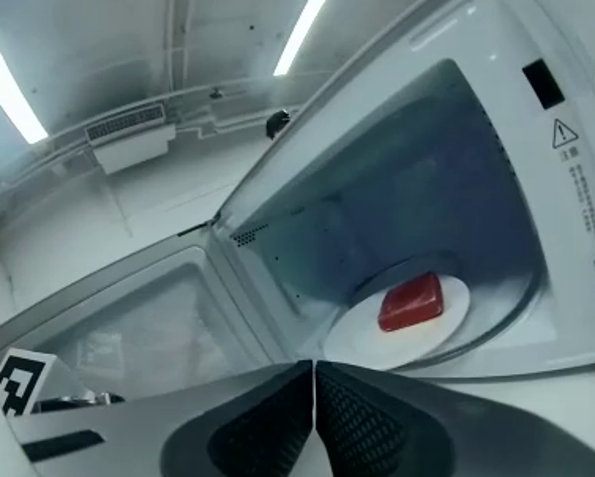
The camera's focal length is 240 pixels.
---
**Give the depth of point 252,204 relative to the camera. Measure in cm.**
~23.6 cm

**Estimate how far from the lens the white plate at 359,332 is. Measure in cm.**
~23.5 cm

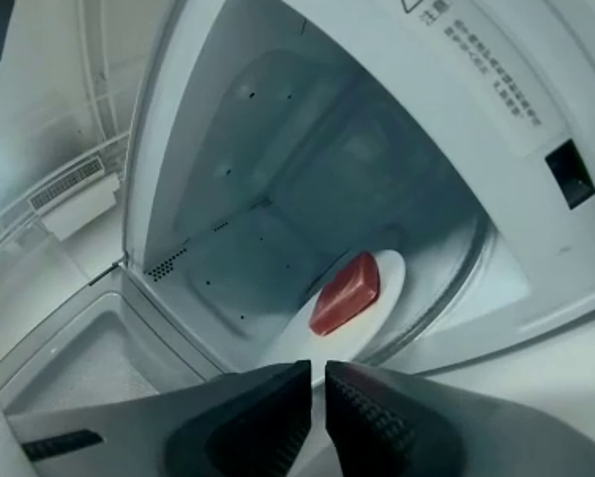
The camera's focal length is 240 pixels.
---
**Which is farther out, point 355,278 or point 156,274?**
point 156,274

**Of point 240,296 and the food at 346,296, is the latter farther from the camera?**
no

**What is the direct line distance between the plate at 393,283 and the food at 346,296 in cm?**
~3.4 cm

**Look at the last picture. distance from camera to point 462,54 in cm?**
~5.1 cm

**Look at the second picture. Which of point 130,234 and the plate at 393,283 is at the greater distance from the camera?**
point 130,234

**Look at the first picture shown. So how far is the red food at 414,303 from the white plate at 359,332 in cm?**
~7.2 cm

